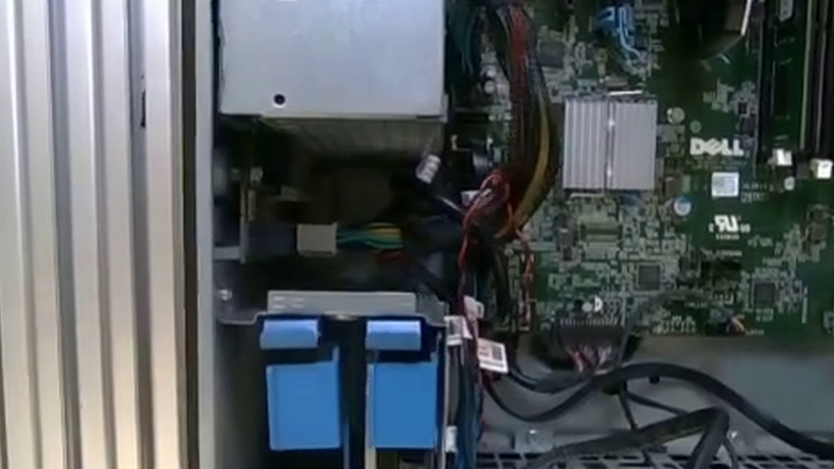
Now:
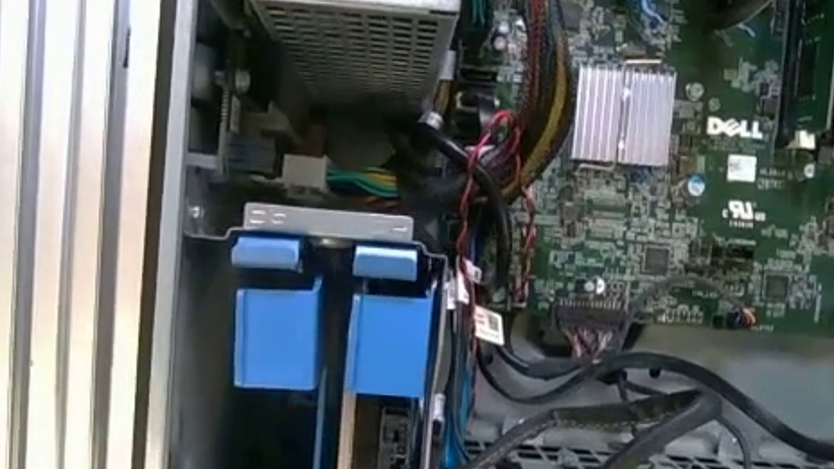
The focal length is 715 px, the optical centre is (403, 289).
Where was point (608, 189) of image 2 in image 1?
[599, 214]
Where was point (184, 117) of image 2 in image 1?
[209, 219]
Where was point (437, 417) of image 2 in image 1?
[450, 449]
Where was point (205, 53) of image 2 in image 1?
[222, 154]
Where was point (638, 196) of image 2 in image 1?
[629, 218]
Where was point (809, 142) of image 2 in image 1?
[786, 160]
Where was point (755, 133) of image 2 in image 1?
[736, 151]
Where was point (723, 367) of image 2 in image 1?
[717, 368]
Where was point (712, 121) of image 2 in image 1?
[695, 142]
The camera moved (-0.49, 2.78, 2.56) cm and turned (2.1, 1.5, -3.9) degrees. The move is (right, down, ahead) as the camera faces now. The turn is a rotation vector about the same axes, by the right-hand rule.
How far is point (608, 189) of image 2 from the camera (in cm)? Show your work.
In image 1: (599, 214)
Lens distortion: small
Corrected for the turn = (599, 214) rotated by (-2.1, -1.5, 3.9) degrees = (582, 254)
Shift in y = 254 - 189 = 65 px
Pixels from centre = 254 - 289 = -35 px
Depth = (focal length × move down - pixels from centre × move ahead) / shift = (715 × 2.78 - (-35) × 2.56) / 65 = (1987.7 - (-89.6)) / 65 = 2077.3 / 65 = 32.0 cm
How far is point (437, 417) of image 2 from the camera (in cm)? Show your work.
In image 1: (450, 449)
Lens distortion: small
Corrected for the turn = (450, 449) rotated by (-2.1, -1.5, 3.9) degrees = (420, 479)
Shift in y = 479 - 417 = 62 px
Pixels from centre = 479 - 289 = 190 px
Depth = (focal length × move down - pixels from centre × move ahead) / shift = (715 × 2.78 - 190 × 2.56) / 62 = (1987.7 - 486.4) / 62 = 1501.3 / 62 = 24.2 cm
